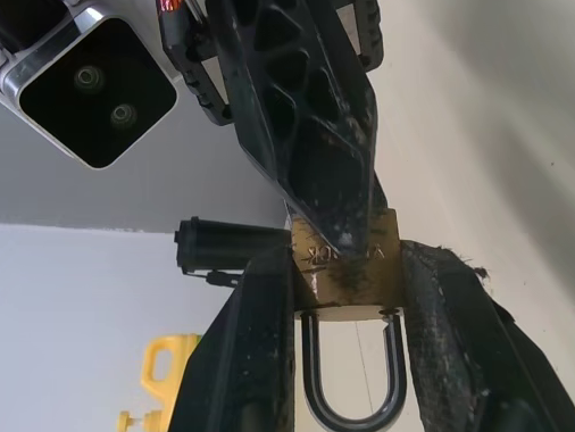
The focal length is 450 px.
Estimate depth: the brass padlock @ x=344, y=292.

Roughly 8.7 centimetres

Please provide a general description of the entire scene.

Dark gripper fingers surround a brass-coloured padlock with a metal shackle in front of pale surfaces. A black cylindrical object and a bright yellow object with a handle-like loop appear towards the left. A rounded square device with a dark face is visible in the upper left corner.

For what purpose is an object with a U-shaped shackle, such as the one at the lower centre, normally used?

Securing doors, gates or containers

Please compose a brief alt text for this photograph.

Padlock held between black gripper fingers

